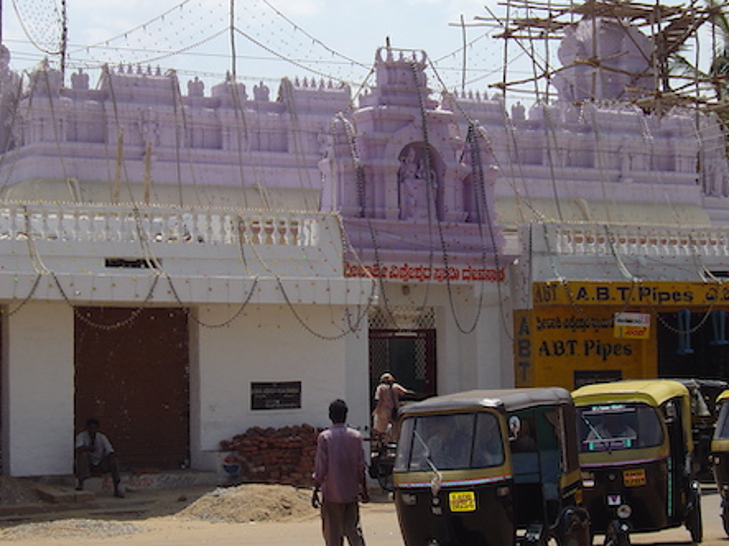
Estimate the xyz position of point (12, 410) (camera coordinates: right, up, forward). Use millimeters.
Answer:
(-5032, -1964, 20199)

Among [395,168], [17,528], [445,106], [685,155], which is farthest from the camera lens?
[685,155]

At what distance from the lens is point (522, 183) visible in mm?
34979

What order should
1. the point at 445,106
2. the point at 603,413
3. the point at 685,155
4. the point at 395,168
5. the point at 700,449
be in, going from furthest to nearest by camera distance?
the point at 685,155, the point at 445,106, the point at 395,168, the point at 700,449, the point at 603,413

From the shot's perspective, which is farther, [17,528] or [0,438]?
[0,438]

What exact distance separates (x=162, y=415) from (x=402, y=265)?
204 inches

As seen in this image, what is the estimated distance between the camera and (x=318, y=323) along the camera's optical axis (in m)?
22.6

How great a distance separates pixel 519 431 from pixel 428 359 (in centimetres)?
1447

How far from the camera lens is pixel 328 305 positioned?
2233 centimetres

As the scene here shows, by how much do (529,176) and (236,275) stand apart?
15177mm

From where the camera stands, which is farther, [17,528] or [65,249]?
[65,249]

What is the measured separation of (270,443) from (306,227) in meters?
3.46

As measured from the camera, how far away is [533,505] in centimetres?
1143

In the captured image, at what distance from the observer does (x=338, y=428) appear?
1241 centimetres

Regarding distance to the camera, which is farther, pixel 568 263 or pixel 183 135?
pixel 183 135

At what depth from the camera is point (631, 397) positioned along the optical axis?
13.8 meters

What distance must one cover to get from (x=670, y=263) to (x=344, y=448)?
51.1 feet

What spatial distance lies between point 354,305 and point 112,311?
3.80m

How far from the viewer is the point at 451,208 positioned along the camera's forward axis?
84.7ft

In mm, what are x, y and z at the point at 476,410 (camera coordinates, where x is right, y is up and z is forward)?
(871, -1070, 11115)

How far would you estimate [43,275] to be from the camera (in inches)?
770

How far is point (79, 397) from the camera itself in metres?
21.2

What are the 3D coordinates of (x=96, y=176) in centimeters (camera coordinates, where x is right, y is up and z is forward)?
(-573, 206, 3020)
